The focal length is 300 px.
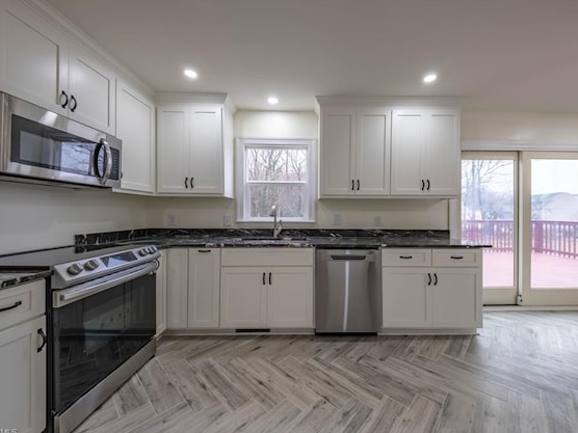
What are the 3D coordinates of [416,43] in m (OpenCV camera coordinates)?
(0.93, -1.26, 2.15)

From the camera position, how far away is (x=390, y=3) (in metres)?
1.76

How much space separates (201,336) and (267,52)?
2617 millimetres

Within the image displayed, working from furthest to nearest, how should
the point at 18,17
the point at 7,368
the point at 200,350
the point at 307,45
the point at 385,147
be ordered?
the point at 385,147, the point at 200,350, the point at 307,45, the point at 18,17, the point at 7,368

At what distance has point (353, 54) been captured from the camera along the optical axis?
2.34 m

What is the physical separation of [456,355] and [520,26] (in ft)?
8.22

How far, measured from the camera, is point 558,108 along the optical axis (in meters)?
3.41

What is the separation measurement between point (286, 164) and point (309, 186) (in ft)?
1.28

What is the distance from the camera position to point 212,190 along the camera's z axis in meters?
3.29

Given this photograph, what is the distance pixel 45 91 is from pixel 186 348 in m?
2.18

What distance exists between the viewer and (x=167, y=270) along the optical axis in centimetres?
295

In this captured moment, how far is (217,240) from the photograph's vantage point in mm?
3249

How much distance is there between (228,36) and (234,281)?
2055 millimetres

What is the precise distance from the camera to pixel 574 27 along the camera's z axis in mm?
1908

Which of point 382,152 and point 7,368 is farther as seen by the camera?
point 382,152

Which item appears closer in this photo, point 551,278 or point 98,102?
point 98,102

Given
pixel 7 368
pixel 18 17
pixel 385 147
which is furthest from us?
pixel 385 147

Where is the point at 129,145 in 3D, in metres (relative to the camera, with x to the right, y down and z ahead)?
(-1.44, -0.64, 2.83)

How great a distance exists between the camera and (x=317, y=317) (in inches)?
115

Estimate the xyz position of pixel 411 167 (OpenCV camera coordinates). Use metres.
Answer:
(1.33, -0.53, 3.22)

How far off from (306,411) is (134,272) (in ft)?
4.89

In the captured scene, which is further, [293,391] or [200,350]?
[200,350]

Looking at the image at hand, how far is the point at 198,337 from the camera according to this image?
2.98 meters
